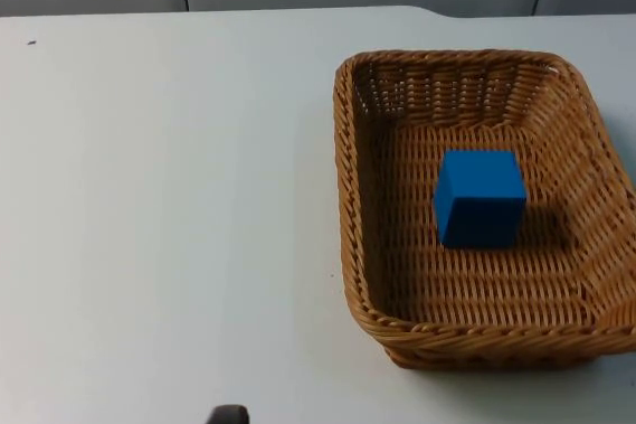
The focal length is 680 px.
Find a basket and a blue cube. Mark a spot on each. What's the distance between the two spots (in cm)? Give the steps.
Basket: at (550, 301), depth ≈ 47.2 cm
Blue cube: at (481, 195), depth ≈ 46.7 cm
Gap across the image ≈ 8.7 cm
Depth gap = 47.2 − 46.7 = 0.5 cm
Distance = √(gap across the image² + depth gap²) = √(8.7² + 0.5²) = 8.7 cm
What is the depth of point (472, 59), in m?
0.575
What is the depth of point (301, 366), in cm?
45.5
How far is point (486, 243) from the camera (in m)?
0.499
